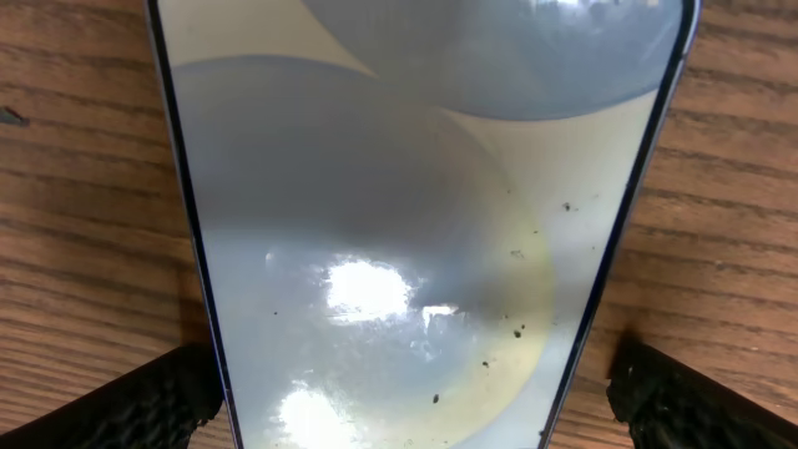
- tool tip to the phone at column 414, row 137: 2.2 in
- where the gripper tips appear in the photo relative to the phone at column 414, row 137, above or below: below
